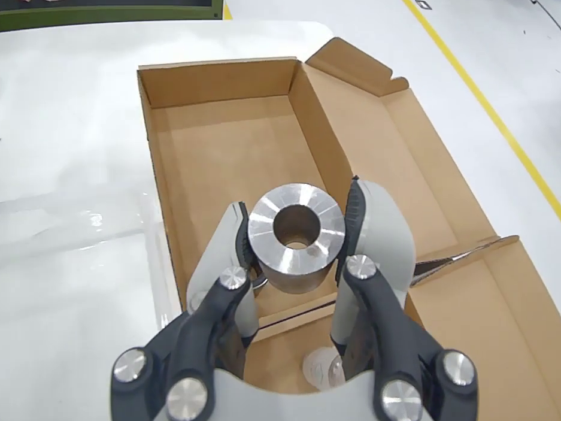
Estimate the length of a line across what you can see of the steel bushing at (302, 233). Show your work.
Physical span ≈ 3.7 cm
Opposite edges: (256, 256), (342, 215)
Span in the image = √((342 − 256)² + (256 − 215)²) = 95 px
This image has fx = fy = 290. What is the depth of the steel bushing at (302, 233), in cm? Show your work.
Depth = focal length × physical span / span in the image = 290 × 3.7 / 95 = 11.3 cm
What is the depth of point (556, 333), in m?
0.375
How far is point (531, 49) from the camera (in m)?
2.393
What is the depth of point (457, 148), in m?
1.448
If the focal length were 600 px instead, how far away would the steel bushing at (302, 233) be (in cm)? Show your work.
Depth = focal length × physical span / span in the image = 600 × 3.7 / 95 = 23.4 cm
